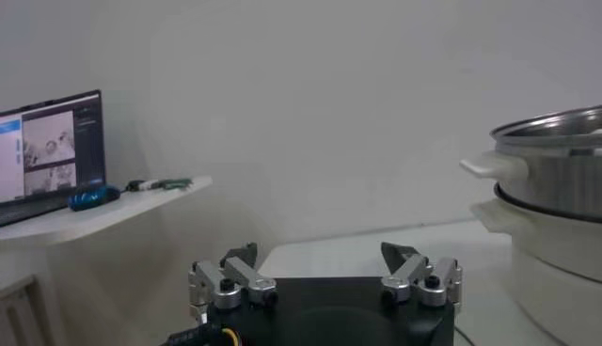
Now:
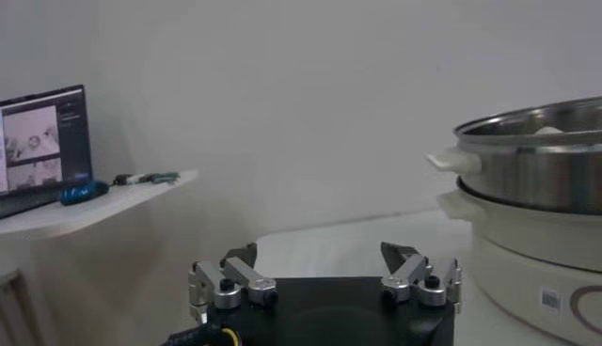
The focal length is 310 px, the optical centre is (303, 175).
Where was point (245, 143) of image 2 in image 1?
[261, 148]
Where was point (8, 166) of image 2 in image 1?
[26, 171]
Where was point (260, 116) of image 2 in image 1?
[275, 120]
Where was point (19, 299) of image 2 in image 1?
[33, 304]
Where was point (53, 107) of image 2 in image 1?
[70, 112]
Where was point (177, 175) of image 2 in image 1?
[189, 181]
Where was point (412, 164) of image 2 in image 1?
[436, 170]
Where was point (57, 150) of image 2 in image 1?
[73, 156]
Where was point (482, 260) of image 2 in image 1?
[524, 278]
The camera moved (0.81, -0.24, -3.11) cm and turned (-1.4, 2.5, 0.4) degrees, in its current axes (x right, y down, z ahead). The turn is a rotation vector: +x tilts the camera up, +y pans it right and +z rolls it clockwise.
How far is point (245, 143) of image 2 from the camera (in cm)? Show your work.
Same point in image 1: (261, 148)
Lens distortion: small
Corrected for the turn = (261, 148) rotated by (1.4, -2.5, -0.4) degrees = (247, 140)
Parallax in y = 140 - 143 = -3 px, too small to triangulate
Depth ~ 79.8 cm
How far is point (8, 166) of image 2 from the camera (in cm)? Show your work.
Same point in image 1: (26, 171)
Lens distortion: small
Corrected for the turn = (26, 171) rotated by (1.4, -2.5, -0.4) degrees = (0, 165)
Parallax in x = 0 - 8 = -8 px, too small to triangulate
Depth ~ 76.0 cm
